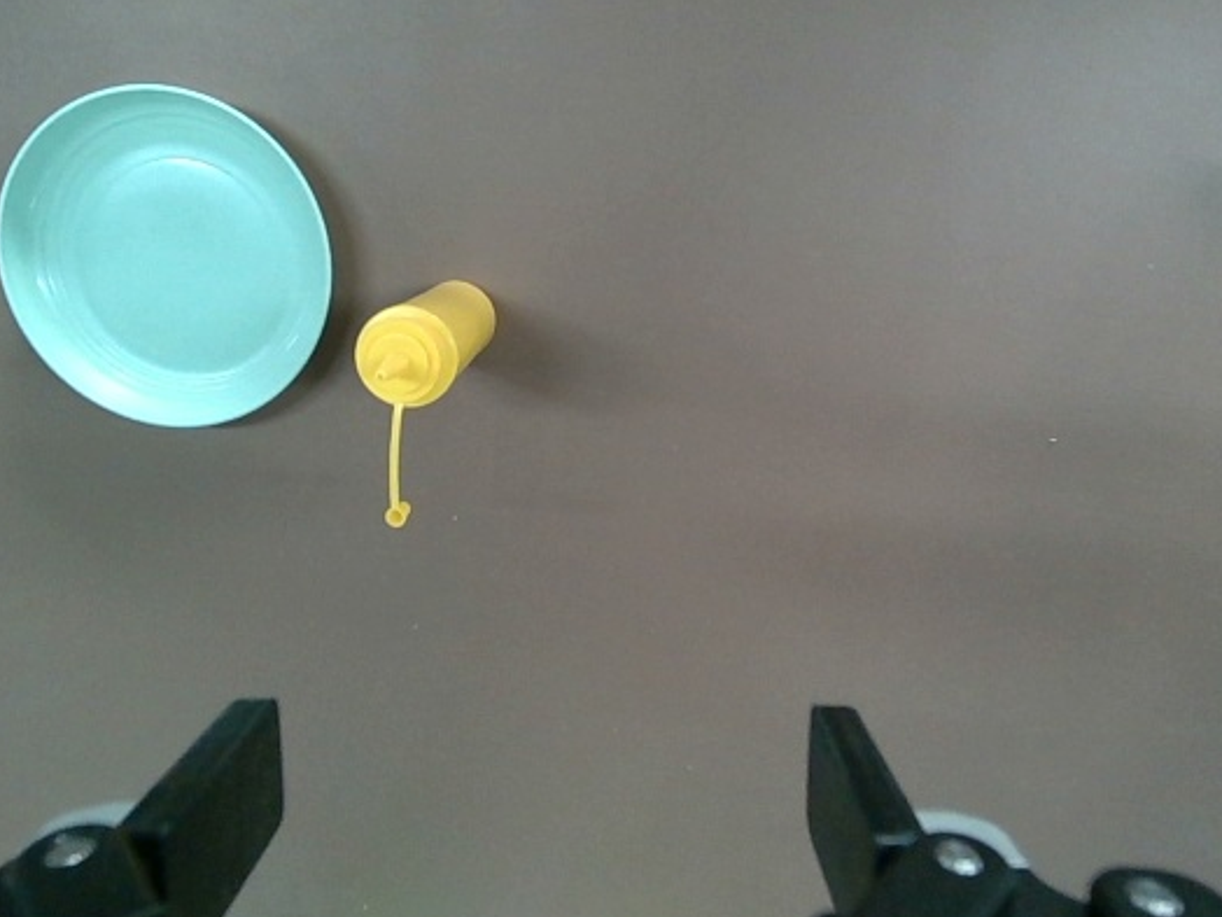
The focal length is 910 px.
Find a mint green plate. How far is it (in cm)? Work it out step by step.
Position in the image: (164, 253)
Edge pixels: (163, 87), (163, 423)
Apparent size = 423 - 87 = 336 px
Real size ≈ 19.8 cm
Depth = focal length · real size / apparent size = 910 · 19.8 / 336 = 53.6 cm
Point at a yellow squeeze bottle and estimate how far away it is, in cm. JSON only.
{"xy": [411, 351], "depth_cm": 40.4}
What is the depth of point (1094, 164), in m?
0.523
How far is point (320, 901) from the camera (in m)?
0.656
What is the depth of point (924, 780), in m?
0.618
